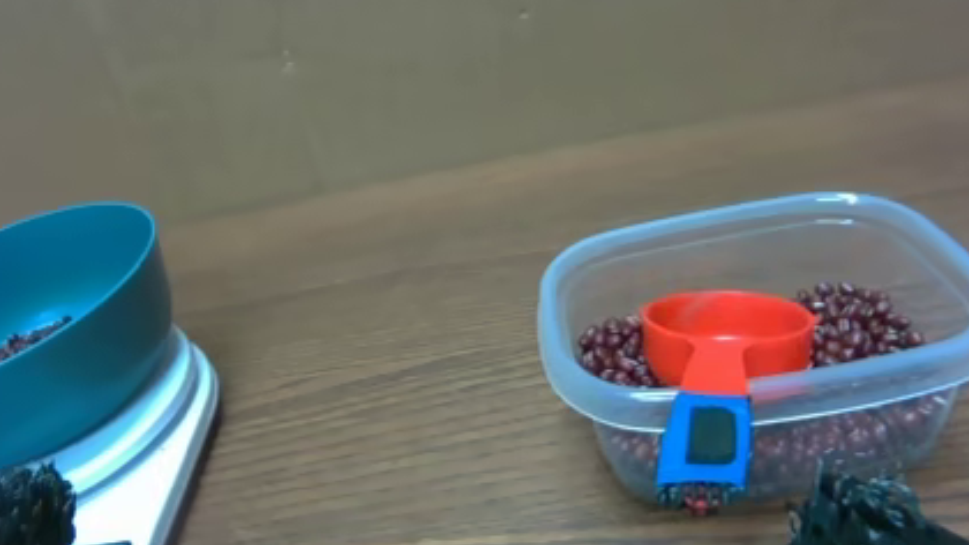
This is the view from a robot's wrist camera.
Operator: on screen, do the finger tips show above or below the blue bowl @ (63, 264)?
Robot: below
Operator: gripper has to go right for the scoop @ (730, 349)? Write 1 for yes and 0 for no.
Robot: 1
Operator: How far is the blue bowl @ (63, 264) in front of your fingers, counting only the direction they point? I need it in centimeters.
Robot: 32.5 centimeters
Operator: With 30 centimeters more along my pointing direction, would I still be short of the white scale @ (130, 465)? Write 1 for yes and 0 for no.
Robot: 0
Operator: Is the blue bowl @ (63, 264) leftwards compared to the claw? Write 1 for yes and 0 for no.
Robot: 1
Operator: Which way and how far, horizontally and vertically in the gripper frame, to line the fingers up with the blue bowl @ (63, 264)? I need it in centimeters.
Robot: left: 22.7 centimeters; down: 13.0 centimeters
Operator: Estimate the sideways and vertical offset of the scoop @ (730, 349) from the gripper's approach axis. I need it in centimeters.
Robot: right: 10.0 centimeters; down: 7.3 centimeters
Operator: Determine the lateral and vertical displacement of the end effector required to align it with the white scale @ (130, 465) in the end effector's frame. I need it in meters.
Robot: left: 0.147 meters; down: 0.174 meters
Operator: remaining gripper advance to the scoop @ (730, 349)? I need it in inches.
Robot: 5.8 inches
